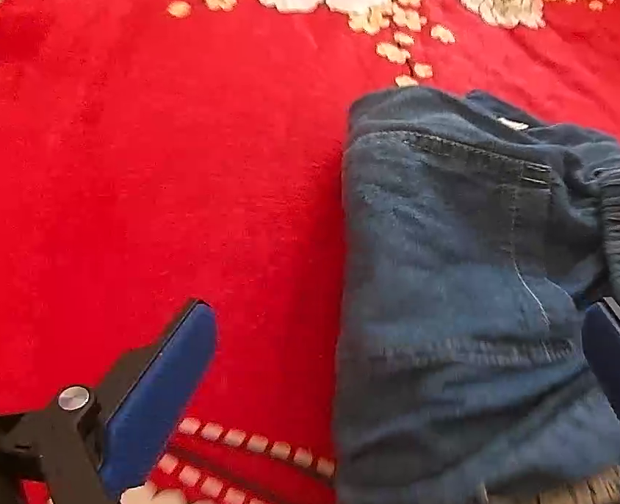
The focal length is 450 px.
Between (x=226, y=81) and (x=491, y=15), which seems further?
(x=491, y=15)

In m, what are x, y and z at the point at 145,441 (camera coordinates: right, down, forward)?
(-0.035, 0.040, 0.084)

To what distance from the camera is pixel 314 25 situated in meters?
0.30

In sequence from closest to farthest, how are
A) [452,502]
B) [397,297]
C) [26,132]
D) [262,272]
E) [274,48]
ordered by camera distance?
1. [452,502]
2. [397,297]
3. [262,272]
4. [26,132]
5. [274,48]

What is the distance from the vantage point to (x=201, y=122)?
246 millimetres

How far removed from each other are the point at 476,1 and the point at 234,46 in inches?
9.29

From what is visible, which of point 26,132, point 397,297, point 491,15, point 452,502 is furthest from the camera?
point 491,15

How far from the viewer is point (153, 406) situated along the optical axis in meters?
0.09

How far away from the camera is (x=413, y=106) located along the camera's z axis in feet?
0.65

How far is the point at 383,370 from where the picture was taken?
0.14m

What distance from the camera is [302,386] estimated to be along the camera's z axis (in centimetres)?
17.8

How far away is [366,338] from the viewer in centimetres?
14.7

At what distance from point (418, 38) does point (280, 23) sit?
10.6 centimetres

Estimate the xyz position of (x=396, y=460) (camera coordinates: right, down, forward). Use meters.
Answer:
(0.023, 0.064, 0.127)

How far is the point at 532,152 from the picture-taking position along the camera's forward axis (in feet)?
0.58

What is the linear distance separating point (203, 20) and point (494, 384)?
0.987 feet

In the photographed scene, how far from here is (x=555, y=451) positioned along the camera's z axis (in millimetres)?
114

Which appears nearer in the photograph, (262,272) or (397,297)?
(397,297)

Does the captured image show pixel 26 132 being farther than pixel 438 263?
Yes

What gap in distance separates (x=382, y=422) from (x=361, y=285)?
0.05 m

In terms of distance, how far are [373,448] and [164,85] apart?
0.23 m

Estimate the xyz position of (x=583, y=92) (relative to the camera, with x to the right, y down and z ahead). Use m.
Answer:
(0.221, -0.126, 0.303)

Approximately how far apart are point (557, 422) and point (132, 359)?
0.406 feet
